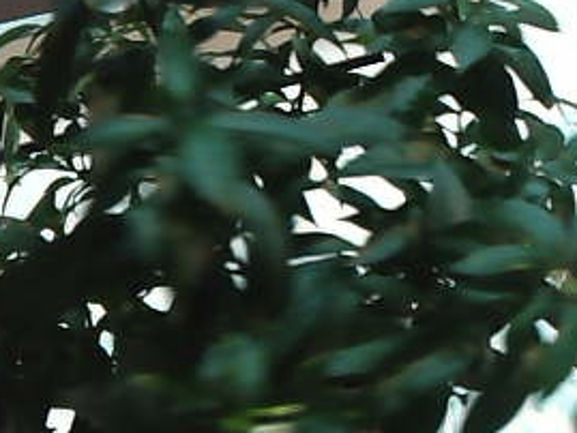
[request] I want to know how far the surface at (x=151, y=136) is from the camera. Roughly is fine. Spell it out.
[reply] Nineteen centimetres.
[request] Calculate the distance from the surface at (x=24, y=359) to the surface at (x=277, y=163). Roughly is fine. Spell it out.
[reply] Eight centimetres.
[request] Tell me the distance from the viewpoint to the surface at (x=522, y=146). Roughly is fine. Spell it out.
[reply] Twenty-four centimetres.
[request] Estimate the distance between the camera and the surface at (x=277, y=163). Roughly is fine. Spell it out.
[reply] Twenty centimetres.
